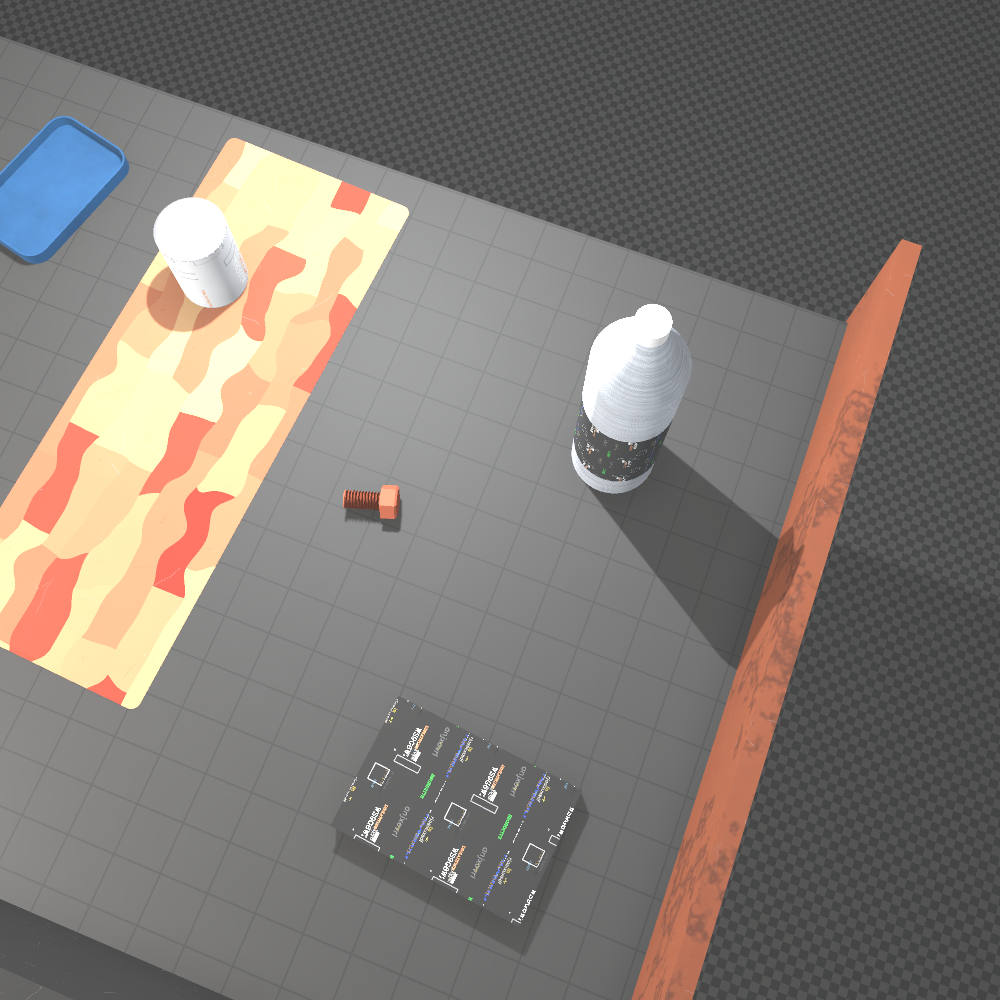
camera depth of the bolt at (375, 500): 111.0cm.
depth of the tray at (56, 187): 124.0cm.
more distant: the bottle at (629, 399) or the can at (201, 252): The can.
depth offset the point at (556, 417) relative to the point at (605, 987): 16.5cm.
dist the tray at (56, 187) to the point at (417, 101): 120.1cm.
the point at (558, 833) distance to camera: 101.6cm.
the point at (154, 108) distance to camera: 127.5cm.
the point at (417, 101) depth: 228.8cm.
